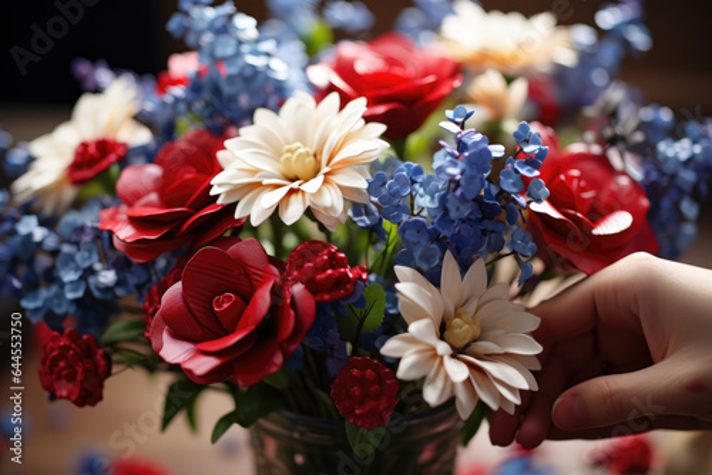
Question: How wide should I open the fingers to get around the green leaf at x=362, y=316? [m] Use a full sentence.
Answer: Measured across, the green leaf at x=362, y=316 comes to 0.016 metres.

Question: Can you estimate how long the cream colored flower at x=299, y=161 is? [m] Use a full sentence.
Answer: The overall length of the cream colored flower at x=299, y=161 works out to 0.080 metres.

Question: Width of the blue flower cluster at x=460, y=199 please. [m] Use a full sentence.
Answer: For the blue flower cluster at x=460, y=199, the width is 0.077 metres.

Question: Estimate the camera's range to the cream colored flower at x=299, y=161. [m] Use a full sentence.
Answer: The cream colored flower at x=299, y=161 appears at a camera distance of 0.435 metres.

